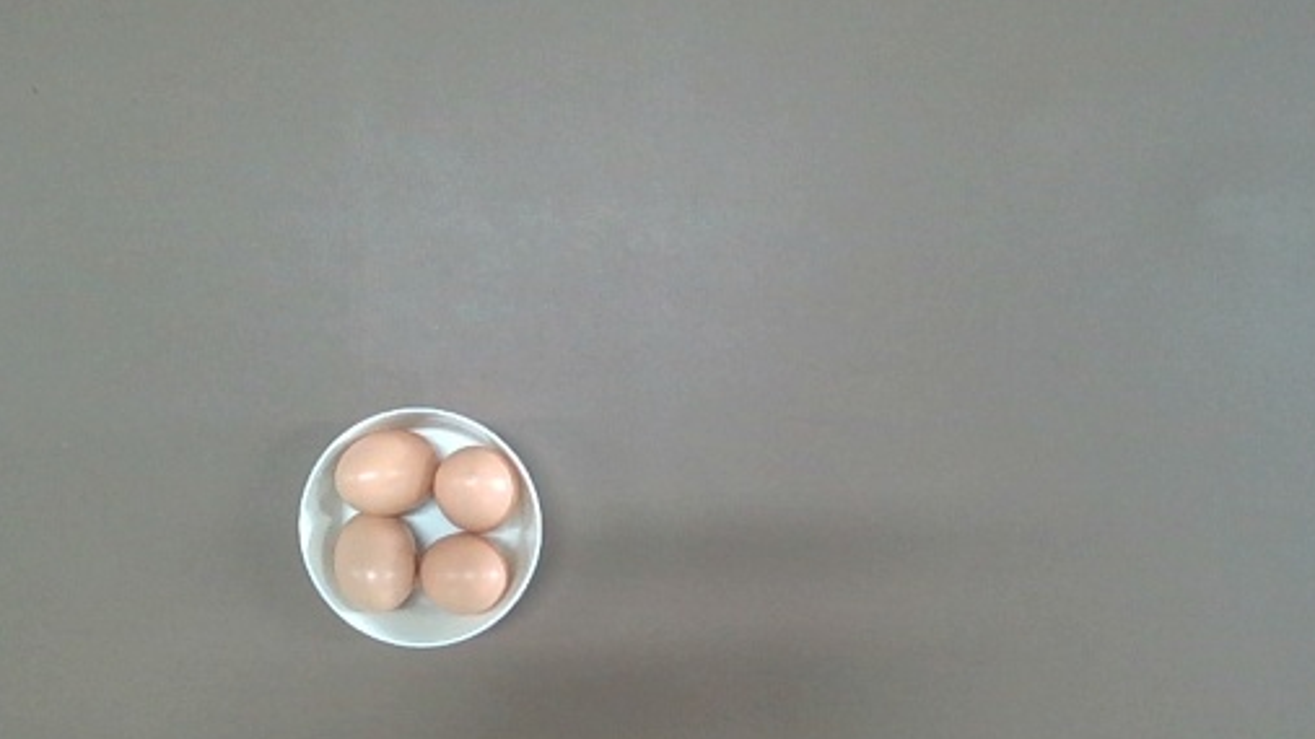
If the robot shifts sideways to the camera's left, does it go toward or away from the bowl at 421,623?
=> toward
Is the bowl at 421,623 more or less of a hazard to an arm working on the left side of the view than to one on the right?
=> more
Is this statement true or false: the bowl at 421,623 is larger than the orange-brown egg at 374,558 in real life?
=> true
